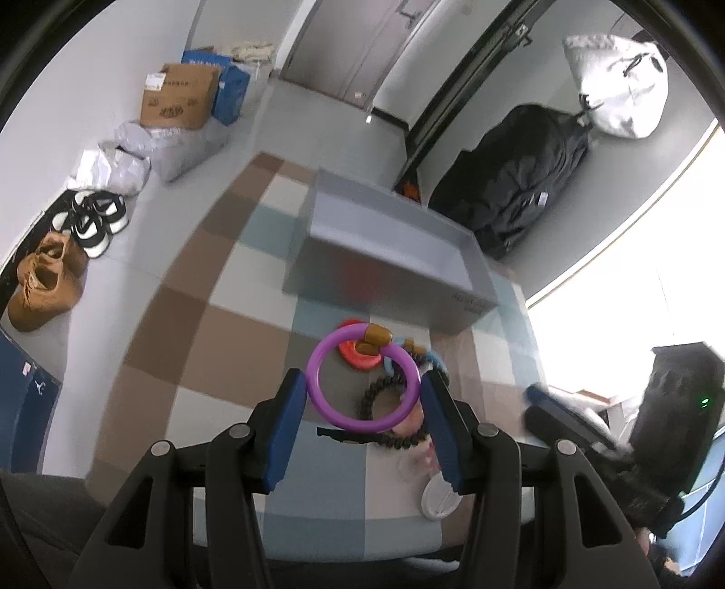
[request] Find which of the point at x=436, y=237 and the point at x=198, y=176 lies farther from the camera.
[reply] point at x=198, y=176
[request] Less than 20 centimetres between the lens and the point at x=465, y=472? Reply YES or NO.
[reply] YES
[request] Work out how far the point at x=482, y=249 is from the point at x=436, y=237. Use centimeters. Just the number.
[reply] 33
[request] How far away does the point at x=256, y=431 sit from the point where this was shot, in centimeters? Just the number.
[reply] 7
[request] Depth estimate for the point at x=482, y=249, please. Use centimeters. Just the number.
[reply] 55
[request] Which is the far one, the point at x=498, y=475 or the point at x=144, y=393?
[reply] point at x=144, y=393
